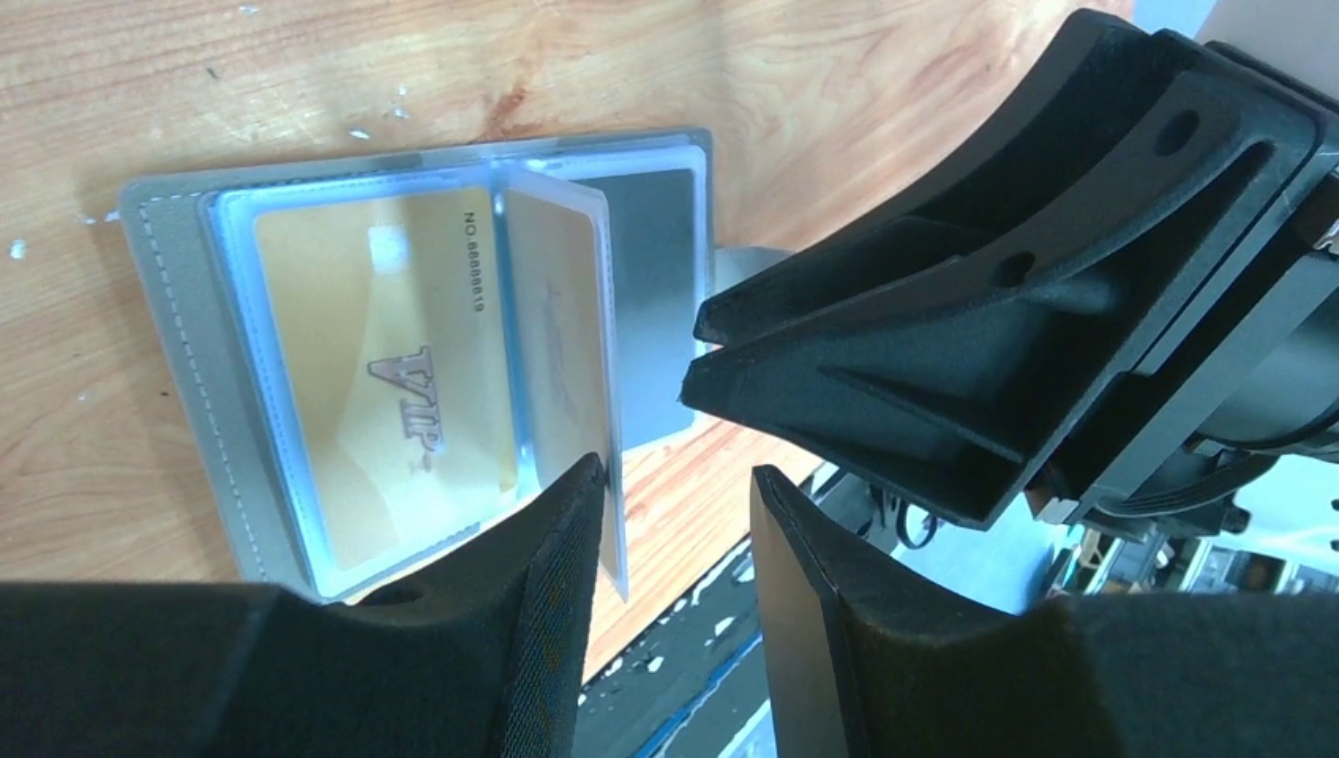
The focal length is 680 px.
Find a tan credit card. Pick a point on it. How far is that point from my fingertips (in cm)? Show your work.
Where the fingertips would meet: pixel (678, 471), depth ≈ 14.9 cm
Tan credit card: pixel (378, 267), depth ≈ 15.0 cm
Ahead = object depth − fingertip depth = 15.0 − 14.9 = 0.1 cm
Right of the fingertips ≈ -6.6 cm
Down from the fingertips ≈ -4.5 cm
Straight-line distance = √(ahead² + right² + down²) = √(0.1² + (-6.6)² + (-4.5)²) = 8.0 cm
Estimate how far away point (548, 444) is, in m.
0.182
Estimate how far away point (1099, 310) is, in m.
0.130
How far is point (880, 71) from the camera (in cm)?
28.5
